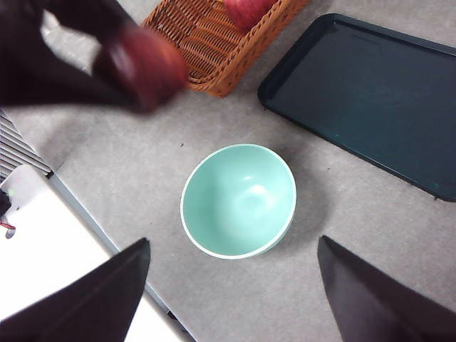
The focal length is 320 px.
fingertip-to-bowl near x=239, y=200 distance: 24.8cm.
